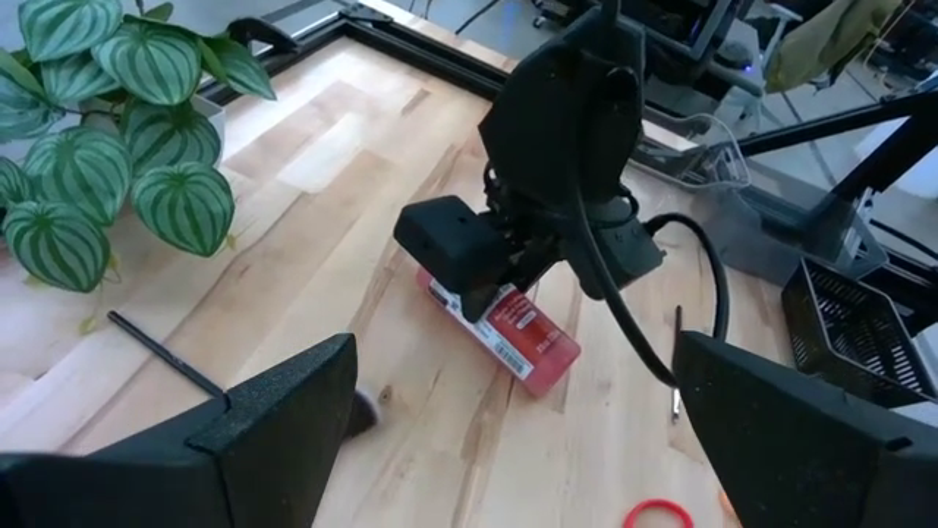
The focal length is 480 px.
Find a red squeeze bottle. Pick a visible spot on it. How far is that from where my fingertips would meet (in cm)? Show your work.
Where the fingertips would meet: at (517, 351), depth ≈ 11.0 cm
Red squeeze bottle: at (516, 332), depth ≈ 34.0 cm
Forward = object depth - fingertip depth = 34.0 - 11.0 = 23.0 cm
Right of the fingertips ≈ 2.1 cm
Down from the fingertips ≈ 2.6 cm
Distance = √(forward² + right² + down²) = √(23.0² + 2.1² + 2.6²) = 23.2 cm
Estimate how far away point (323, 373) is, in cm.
8.8
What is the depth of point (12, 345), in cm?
27.0
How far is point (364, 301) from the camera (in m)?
0.369
